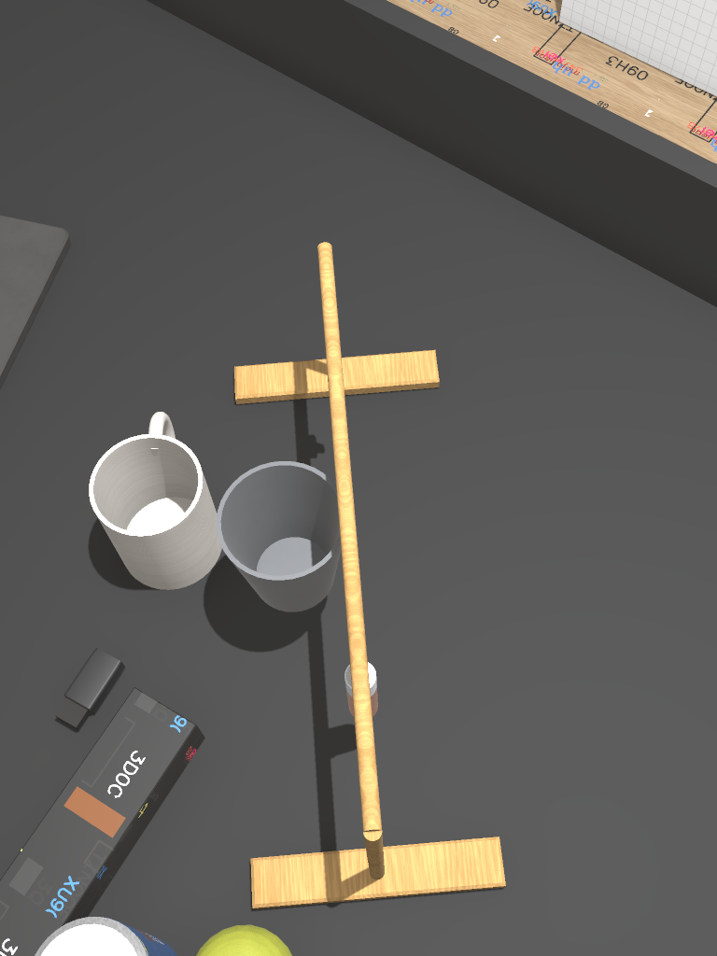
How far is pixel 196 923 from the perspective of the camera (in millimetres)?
703

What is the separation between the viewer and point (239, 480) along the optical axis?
698 millimetres

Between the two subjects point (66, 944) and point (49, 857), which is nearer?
point (66, 944)

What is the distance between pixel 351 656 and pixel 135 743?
0.197 metres

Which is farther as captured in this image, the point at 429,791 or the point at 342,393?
the point at 429,791

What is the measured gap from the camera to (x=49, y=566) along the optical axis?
0.817 meters

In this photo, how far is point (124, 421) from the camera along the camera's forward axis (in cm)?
87.0

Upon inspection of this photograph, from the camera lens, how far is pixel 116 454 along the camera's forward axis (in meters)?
0.754

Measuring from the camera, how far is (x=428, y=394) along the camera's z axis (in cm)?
87.3

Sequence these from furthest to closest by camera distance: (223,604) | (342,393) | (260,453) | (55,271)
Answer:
(55,271) > (260,453) > (223,604) > (342,393)

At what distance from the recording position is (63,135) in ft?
3.306

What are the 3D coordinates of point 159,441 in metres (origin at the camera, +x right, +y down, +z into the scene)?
(-0.136, -0.025, 0.755)

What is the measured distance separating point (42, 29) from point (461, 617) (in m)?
0.711

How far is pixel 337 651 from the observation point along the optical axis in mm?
781

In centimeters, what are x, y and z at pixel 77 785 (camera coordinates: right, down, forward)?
(-18.0, 19.6, 70.8)

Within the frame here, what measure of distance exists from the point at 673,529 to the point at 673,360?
0.148m

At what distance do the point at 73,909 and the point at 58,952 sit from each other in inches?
3.64

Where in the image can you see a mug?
[153, 500]
